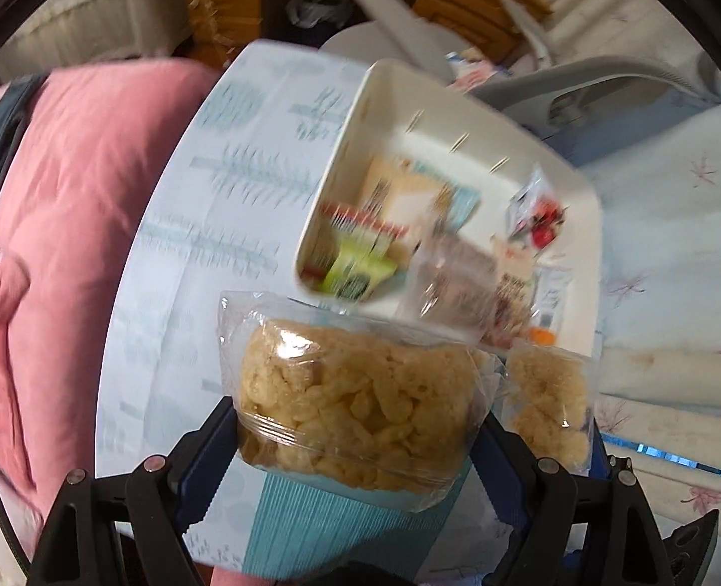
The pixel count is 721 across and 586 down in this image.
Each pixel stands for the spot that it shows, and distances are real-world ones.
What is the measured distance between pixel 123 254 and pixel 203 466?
1.758ft

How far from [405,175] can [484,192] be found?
0.123m

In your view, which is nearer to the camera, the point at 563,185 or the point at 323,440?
the point at 323,440

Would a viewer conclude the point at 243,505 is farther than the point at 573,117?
No

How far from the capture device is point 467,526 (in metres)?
0.307

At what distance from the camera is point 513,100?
0.383 m

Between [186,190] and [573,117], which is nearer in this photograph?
[186,190]

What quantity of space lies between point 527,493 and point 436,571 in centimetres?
41.2

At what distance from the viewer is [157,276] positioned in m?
0.262

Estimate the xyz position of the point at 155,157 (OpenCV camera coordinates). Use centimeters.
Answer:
(-36.6, -25.6, 43.3)

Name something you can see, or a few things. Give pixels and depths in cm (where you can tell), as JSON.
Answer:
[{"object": "pink quilt", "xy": [64, 230]}, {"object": "pale blue tree-print cloth", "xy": [209, 240], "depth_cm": 27.8}, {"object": "white bin", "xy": [586, 260], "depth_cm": 30.0}]

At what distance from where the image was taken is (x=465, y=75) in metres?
0.556

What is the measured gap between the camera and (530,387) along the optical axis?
15.0cm

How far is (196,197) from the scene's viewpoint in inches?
10.96

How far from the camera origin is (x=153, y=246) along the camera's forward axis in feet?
0.864

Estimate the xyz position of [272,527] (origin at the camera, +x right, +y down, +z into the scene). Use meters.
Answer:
(-0.095, 0.254, 0.257)

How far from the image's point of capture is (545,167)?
30.4 cm

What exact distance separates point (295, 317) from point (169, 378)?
0.782ft
